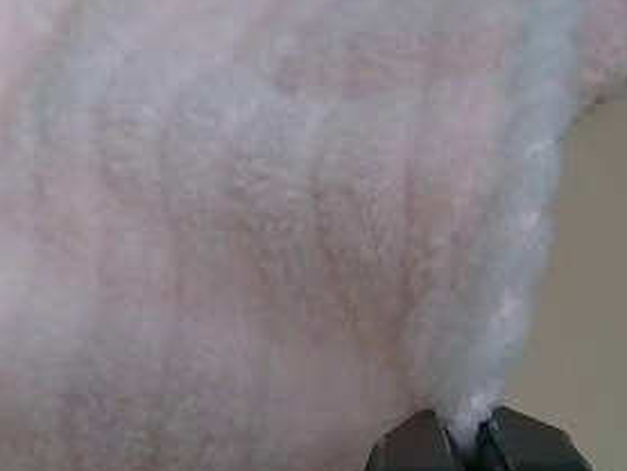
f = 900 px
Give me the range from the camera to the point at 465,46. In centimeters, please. 13 cm
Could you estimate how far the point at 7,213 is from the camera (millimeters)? 144 mm
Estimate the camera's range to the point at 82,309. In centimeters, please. 13 cm
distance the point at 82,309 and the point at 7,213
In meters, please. 0.03 m
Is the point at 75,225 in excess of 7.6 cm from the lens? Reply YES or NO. YES
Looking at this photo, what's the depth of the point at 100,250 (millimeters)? 132 mm
